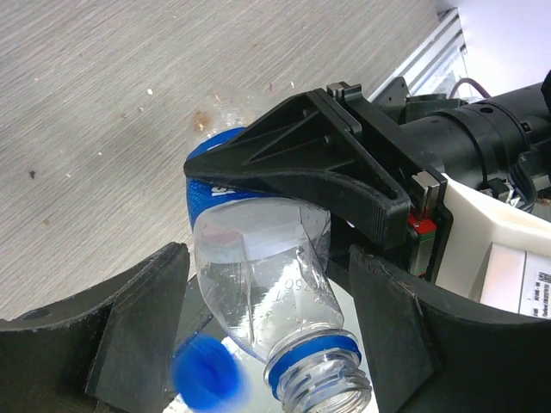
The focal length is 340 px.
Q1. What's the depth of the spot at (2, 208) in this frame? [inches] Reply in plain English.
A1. Maybe 11.4 inches.

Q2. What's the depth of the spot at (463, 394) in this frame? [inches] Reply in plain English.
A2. Maybe 2.6 inches.

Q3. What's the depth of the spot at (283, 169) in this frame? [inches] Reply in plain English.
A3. Maybe 5.9 inches.

